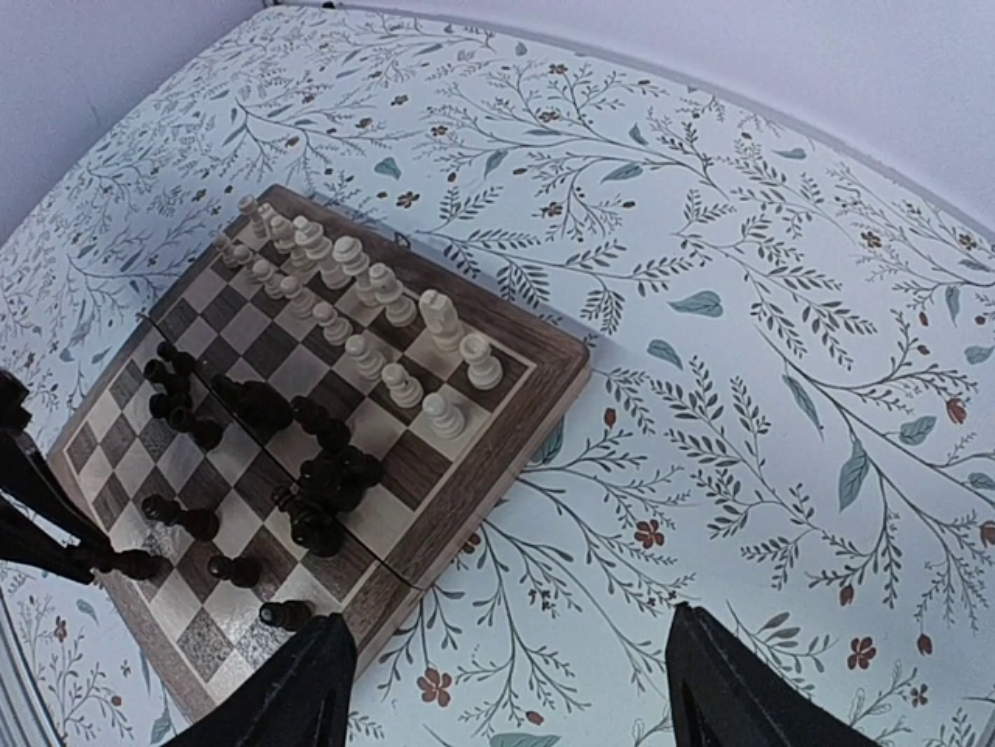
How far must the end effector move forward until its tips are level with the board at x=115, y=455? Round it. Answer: 17 cm
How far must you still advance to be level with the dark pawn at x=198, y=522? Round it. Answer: 12 cm
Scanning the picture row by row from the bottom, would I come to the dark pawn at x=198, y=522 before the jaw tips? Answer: no
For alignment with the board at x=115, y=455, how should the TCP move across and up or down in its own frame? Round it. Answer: 25 cm to the left, 8 cm down
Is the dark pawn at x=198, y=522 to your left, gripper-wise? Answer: yes
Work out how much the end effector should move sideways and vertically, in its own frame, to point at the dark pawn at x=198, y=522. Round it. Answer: 16 cm to the left, 9 cm down
